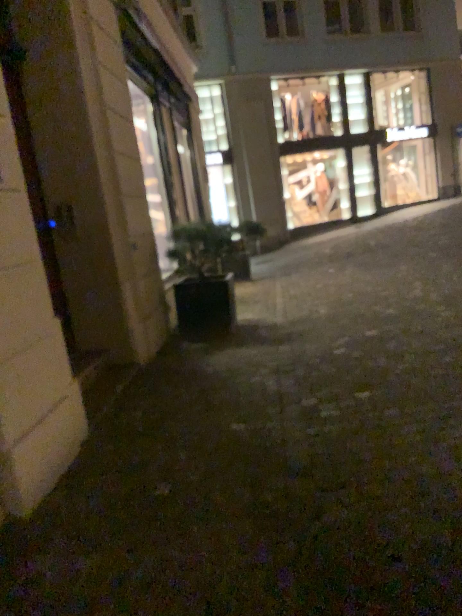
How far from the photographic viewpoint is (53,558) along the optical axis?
2.04 meters

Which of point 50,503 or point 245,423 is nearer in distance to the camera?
point 50,503

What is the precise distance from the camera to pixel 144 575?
1.90 metres

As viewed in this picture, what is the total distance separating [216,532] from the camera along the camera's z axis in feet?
6.89

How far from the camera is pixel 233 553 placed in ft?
6.46

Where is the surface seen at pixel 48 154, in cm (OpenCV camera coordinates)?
(-153, -124, 439)

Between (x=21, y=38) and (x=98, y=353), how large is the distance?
2.64 meters

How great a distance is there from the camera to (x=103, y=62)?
450 cm

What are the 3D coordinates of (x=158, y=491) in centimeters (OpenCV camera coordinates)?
(-33, 89, 244)

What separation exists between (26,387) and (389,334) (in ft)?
9.74

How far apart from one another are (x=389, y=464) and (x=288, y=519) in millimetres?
575

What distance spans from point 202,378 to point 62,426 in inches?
55.5

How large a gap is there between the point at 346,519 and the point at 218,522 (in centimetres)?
52

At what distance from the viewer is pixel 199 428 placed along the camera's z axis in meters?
3.09

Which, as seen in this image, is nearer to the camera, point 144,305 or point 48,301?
point 48,301

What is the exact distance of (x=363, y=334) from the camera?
4.52m

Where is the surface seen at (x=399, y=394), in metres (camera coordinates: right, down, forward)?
(1.01, 0.56, 3.11)

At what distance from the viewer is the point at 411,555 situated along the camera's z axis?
1818 millimetres

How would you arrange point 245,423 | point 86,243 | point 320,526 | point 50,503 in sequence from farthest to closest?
1. point 86,243
2. point 245,423
3. point 50,503
4. point 320,526

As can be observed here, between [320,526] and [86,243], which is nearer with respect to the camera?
[320,526]

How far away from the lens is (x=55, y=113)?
431 centimetres

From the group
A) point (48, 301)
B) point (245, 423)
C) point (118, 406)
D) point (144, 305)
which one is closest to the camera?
point (48, 301)

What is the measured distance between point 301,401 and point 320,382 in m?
0.34
